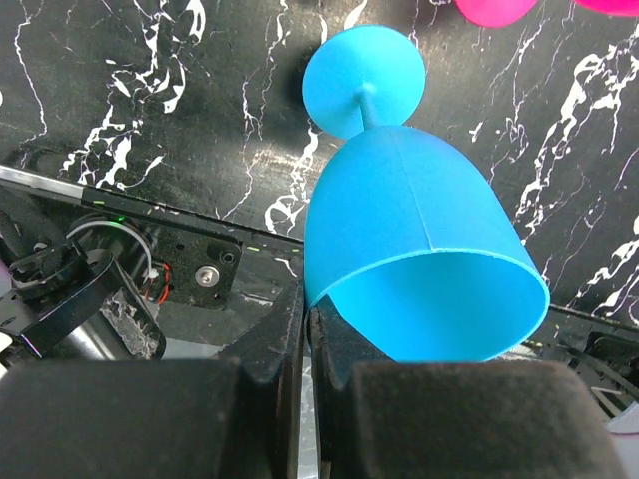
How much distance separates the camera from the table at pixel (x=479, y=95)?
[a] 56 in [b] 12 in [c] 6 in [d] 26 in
b
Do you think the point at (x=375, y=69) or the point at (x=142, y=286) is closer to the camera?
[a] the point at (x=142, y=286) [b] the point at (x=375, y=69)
b
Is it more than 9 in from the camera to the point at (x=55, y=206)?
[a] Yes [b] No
a
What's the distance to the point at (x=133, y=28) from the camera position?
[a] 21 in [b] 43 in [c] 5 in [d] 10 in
d
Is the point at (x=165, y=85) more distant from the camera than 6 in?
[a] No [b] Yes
b
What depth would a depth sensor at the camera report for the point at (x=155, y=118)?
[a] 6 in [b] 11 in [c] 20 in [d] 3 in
b
